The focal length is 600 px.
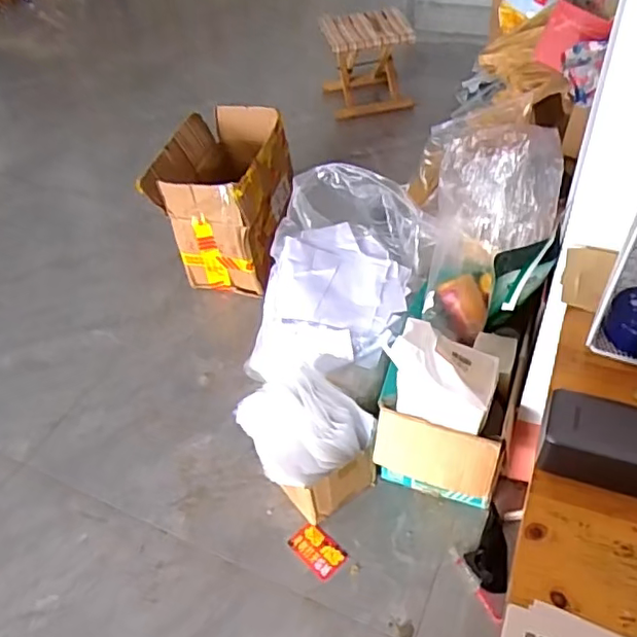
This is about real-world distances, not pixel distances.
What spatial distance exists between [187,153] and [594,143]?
0.903 metres

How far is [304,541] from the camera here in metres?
0.971

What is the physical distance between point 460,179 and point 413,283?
19.7 centimetres

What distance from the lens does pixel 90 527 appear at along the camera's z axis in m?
1.016

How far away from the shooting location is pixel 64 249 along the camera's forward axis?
1.558 m

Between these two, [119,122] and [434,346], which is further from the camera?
[119,122]

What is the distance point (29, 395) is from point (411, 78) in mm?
1584

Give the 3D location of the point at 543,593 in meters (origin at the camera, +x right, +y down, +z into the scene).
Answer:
(0.159, 0.194, 0.421)

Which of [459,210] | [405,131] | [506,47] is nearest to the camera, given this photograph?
[459,210]

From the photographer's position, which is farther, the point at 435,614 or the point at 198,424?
the point at 198,424

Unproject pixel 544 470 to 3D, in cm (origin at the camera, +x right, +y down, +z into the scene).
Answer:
(18.1, 12.2, 47.7)

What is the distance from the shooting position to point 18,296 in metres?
1.407

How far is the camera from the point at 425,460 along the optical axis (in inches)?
34.40

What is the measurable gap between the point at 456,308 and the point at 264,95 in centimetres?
129.0

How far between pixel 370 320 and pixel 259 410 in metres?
0.241

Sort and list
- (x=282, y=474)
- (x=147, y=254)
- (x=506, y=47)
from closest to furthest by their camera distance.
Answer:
1. (x=282, y=474)
2. (x=147, y=254)
3. (x=506, y=47)

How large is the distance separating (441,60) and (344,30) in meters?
0.502

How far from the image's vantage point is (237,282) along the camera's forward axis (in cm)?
130.2

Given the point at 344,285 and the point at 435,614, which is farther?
the point at 344,285

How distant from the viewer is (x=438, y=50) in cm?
201.2

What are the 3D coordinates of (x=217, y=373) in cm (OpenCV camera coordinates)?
(-20.6, 11.2, 122.1)

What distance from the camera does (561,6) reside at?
1.054 metres

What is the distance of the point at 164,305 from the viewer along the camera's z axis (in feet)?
4.506
